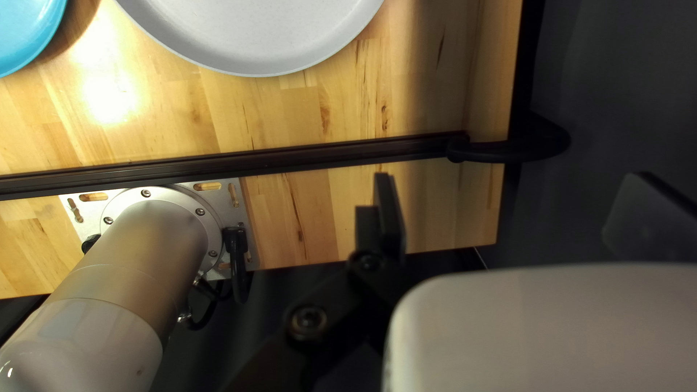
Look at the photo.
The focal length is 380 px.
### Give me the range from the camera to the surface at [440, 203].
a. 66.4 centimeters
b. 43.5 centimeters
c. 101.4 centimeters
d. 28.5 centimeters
b

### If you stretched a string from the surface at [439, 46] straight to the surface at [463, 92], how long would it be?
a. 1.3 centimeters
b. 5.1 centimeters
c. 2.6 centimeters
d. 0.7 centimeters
b

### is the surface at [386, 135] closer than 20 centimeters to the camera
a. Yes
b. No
b

